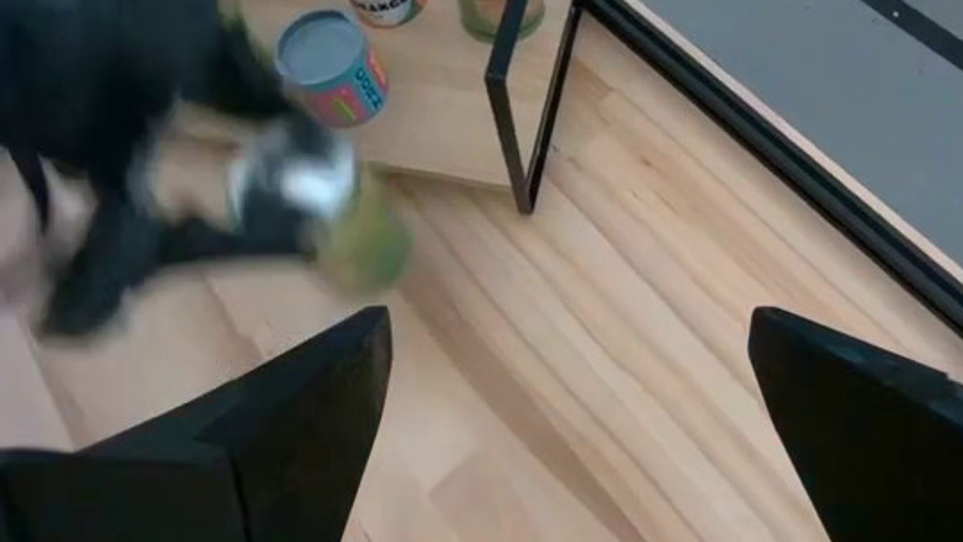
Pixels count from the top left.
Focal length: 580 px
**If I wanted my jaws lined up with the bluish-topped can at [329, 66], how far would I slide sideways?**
For the bluish-topped can at [329, 66]: 146 mm to the left.

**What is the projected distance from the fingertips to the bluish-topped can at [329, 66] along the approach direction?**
316 mm forward.

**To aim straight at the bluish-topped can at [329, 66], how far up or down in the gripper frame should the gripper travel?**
20 mm up in the wrist view.

